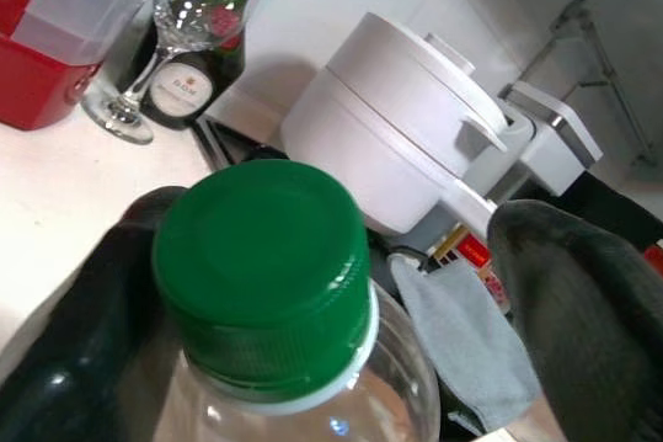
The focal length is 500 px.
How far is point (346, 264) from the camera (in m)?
0.062
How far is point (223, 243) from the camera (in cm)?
6.5
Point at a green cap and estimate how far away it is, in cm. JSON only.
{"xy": [262, 264], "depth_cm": 6.2}
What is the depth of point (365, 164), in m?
0.468
